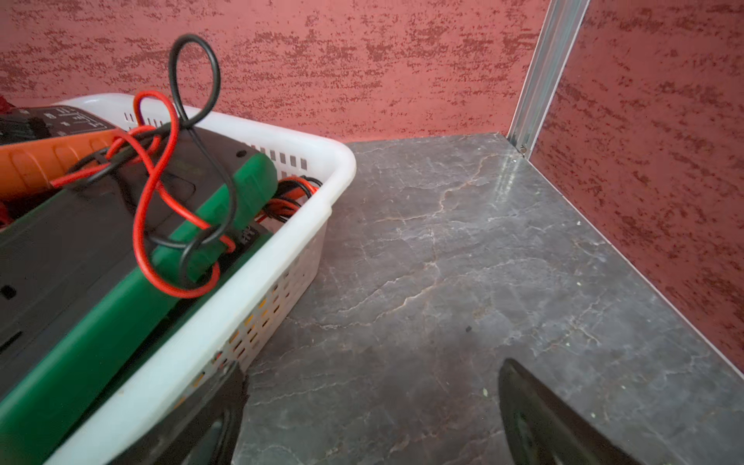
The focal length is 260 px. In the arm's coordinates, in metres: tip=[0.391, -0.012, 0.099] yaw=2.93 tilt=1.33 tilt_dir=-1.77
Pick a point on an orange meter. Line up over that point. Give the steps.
Orange meter: at (71, 134)
Spot straight below the gripper: (376, 445)
Error right in the image ≈ -0.191 m
Error up in the image ≈ 0.124 m
Image right, in the arm's axes = (cos(yaw), sin(yaw)) = (cos(2.93), sin(2.93)) = (-0.978, 0.210)
Image up, in the arm's axes = (-sin(yaw), cos(yaw)) = (-0.210, -0.978)
Move = error right × image right + error up × image up = -0.191 × (-0.978, 0.210) + 0.124 × (-0.210, -0.978) = (0.161, -0.161) m
Target = tip + move = (0.391, -0.012) + (0.161, -0.161) = (0.552, -0.173) m
Distance to move = √(0.161² + (-0.161)²) = 0.228 m
Lined up already (within 0.02 m)? 0.228 ≥ 0.02, so no
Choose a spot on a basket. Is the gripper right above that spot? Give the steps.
Basket: at (236, 322)
Spot straight below the gripper: (376, 445)
Error right in the image ≈ -0.049 m
Error up in the image ≈ 0.013 m
Image right, in the arm's axes = (cos(yaw), sin(yaw)) = (cos(2.93), sin(2.93)) = (-0.978, 0.210)
Image up, in the arm's axes = (-sin(yaw), cos(yaw)) = (-0.210, -0.978)
Move = error right × image right + error up × image up = -0.049 × (-0.978, 0.210) + 0.013 × (-0.210, -0.978) = (0.045, -0.023) m
Target = tip + move = (0.391, -0.012) + (0.045, -0.023) = (0.436, -0.035) m
Distance to move = √(0.045² + (-0.023)²) = 0.051 m
Lined up (within 0.02 m)? 0.051 ≥ 0.02, so no
